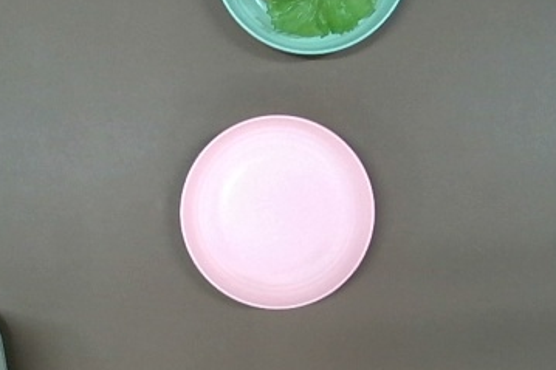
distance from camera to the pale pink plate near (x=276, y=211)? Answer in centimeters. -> 63.7 centimeters from the camera.
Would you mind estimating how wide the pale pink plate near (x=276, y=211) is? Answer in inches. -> 7.9 inches wide.
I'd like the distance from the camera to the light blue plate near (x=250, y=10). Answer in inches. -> Somewhere near 23.7 inches.
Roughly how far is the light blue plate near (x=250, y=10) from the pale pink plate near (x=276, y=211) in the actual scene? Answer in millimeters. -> It's about 205 millimeters.
